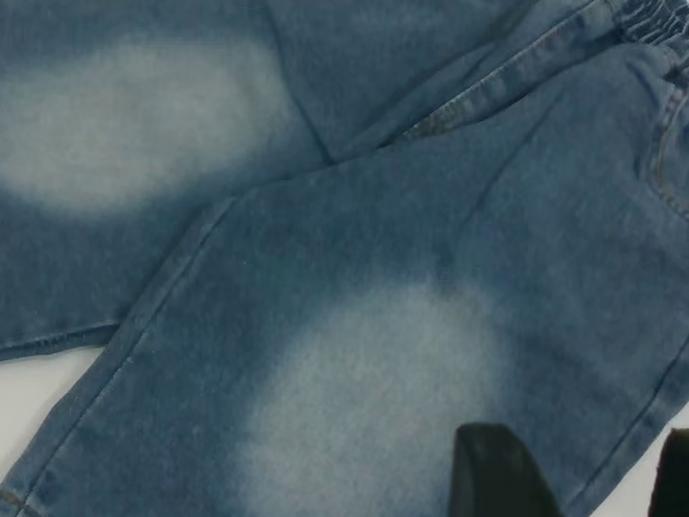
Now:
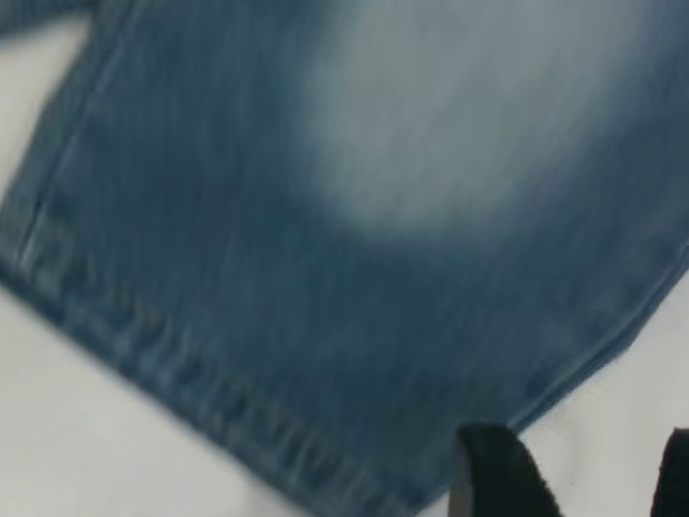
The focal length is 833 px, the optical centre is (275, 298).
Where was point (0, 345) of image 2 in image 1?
out of view
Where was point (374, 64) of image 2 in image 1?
[299, 420]
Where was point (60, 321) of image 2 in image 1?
out of view
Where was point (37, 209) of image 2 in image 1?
[29, 490]
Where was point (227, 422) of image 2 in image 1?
out of view
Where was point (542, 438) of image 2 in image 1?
out of view
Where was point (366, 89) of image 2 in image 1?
[290, 437]
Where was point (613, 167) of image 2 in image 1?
hidden
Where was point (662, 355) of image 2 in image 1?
out of view
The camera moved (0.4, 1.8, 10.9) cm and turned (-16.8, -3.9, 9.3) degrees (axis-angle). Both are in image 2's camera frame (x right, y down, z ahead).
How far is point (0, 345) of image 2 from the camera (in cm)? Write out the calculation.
Match in image 1: out of view, so can't triangulate
Depth by eye ~ 30.2 cm
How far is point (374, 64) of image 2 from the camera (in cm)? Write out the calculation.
Match in image 1: (299, 420)
Lens distortion: small
Without the rotation = (299, 420) rotated by (16.8, 3.9, -9.3) degrees = (356, 165)
Disparity in y = 165 - 64 = 101 px
Pixels from centre = 165 - 298 = -133 px
Depth = (focal length * move down - pixels from centre * move ahead) / disparity = (833 * 1.8 - (-133) * 10.9) / 101 = (1499.4 - (-1449.7)) / 101 = 2949.1 / 101 = 29.2 cm
